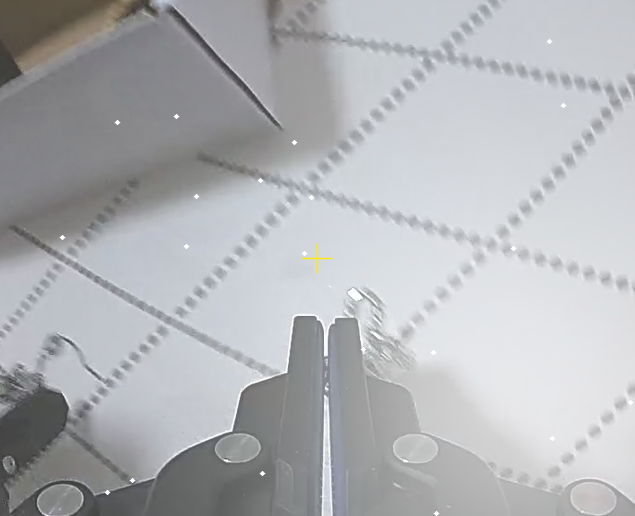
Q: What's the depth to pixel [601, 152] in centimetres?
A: 14.9 cm
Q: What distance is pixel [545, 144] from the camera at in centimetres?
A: 15.6 cm
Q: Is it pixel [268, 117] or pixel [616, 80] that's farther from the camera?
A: Pixel [268, 117]
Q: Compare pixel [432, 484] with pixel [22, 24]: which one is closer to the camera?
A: Pixel [432, 484]
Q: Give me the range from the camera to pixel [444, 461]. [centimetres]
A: 7.9 cm
